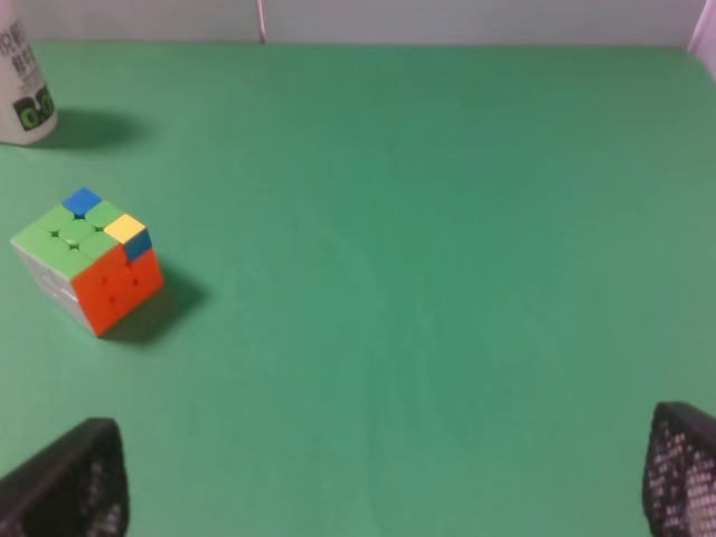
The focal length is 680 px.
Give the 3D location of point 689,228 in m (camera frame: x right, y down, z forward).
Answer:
(0.241, -0.030, 0.504)

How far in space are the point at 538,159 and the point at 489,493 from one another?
0.288 m

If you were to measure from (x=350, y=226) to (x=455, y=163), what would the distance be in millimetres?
111

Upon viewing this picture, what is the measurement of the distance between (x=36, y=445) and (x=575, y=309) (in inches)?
13.22

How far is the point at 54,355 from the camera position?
0.418 m

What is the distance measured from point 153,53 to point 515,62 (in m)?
0.336

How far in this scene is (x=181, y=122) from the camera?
1.867ft

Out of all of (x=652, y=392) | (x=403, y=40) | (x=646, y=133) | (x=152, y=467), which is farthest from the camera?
(x=403, y=40)

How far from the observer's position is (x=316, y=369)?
41.5cm

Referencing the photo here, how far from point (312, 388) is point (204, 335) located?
0.080 meters

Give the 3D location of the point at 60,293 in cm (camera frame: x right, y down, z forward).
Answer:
(-18.0, 1.5, 41.3)

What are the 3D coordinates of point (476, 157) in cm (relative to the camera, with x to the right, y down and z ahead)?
(9.3, -9.1, 55.1)

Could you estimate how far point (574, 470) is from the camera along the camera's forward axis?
377mm

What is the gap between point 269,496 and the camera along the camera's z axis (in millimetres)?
363

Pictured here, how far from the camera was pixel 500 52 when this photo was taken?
2.141ft

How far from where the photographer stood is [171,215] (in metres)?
0.499

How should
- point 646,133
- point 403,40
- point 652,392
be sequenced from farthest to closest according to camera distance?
point 403,40
point 646,133
point 652,392

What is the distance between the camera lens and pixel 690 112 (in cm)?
60.0

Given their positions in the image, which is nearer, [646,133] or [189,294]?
[189,294]

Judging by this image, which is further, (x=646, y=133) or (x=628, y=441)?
(x=646, y=133)

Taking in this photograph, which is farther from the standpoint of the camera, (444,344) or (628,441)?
(444,344)

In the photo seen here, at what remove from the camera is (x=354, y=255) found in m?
0.477

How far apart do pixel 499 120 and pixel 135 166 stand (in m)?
0.301
